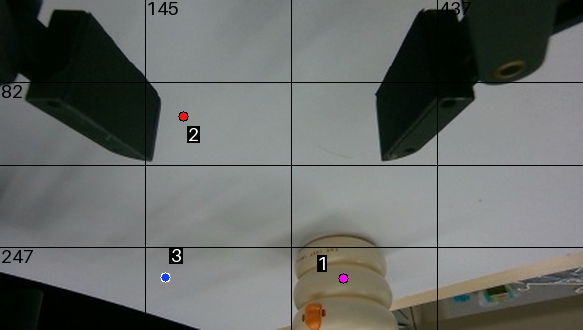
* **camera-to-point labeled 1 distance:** 11in
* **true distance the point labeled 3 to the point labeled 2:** 12in
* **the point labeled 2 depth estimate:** 9in
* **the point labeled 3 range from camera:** 17in
